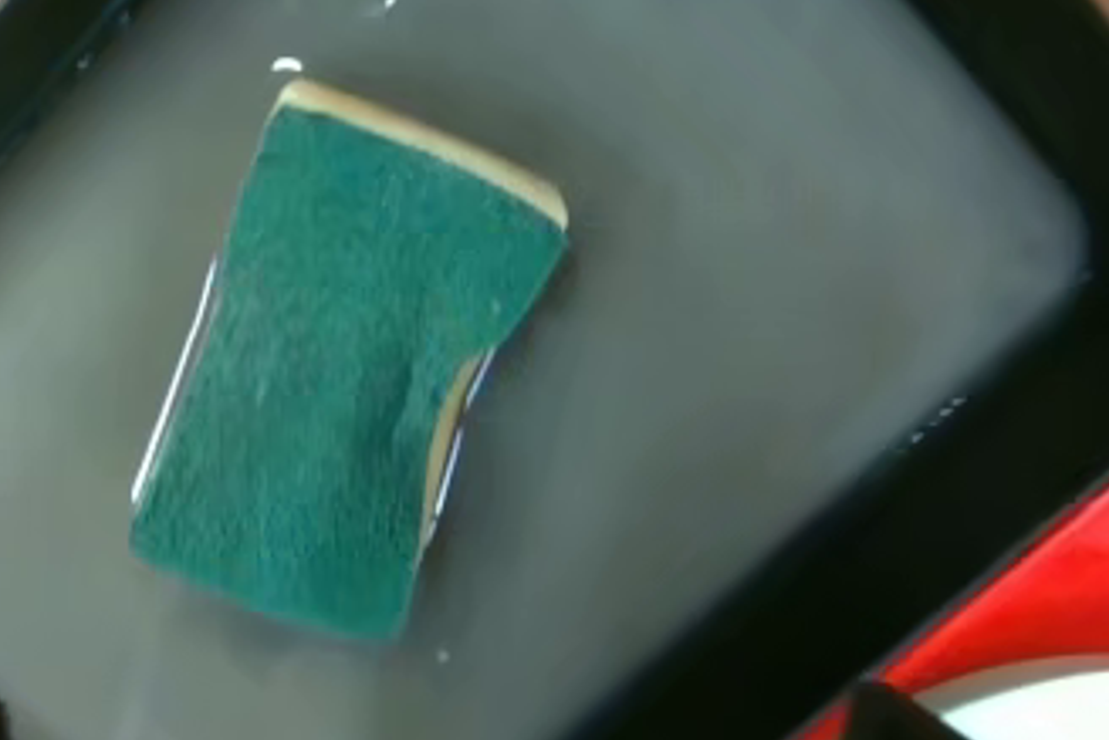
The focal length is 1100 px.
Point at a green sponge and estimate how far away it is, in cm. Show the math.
Location: (393, 248)
Opposite edges: (241, 599), (438, 132)
Apparent size = √((438 - 241)² + (599 - 132)²) = 507 px
Physical size ≈ 9.1 cm
Distance from the camera = focal length · physical size / apparent size = 1100 · 9.1 / 507 = 19.7 cm
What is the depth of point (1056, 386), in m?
0.209
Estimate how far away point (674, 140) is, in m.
0.211
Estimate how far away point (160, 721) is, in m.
0.245
